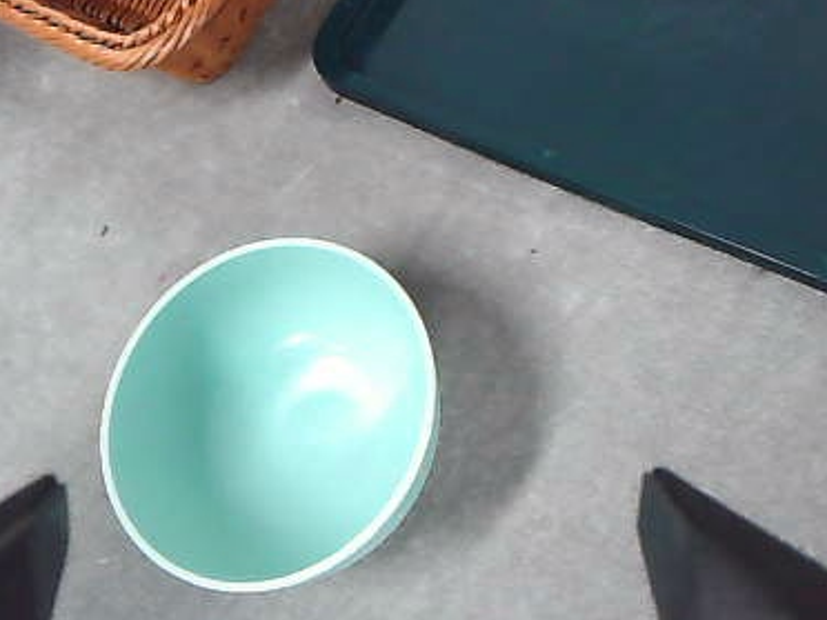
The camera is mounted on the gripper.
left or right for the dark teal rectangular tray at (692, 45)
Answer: right
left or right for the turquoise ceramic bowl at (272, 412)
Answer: left
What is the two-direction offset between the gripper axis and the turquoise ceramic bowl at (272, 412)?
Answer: 3.2 cm left, then 12.2 cm down.
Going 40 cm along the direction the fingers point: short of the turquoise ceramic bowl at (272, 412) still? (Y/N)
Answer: N.
